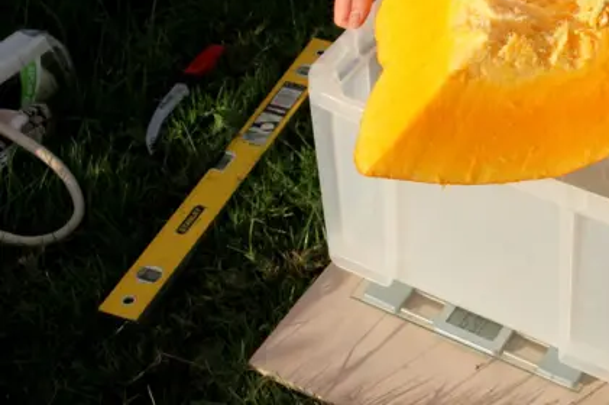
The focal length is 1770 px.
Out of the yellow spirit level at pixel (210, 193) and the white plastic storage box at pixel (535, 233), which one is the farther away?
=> the yellow spirit level
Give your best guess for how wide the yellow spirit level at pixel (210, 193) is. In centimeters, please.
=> roughly 4.6 cm
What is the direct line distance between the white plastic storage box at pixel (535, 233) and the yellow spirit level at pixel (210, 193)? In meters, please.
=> roughly 0.560 m
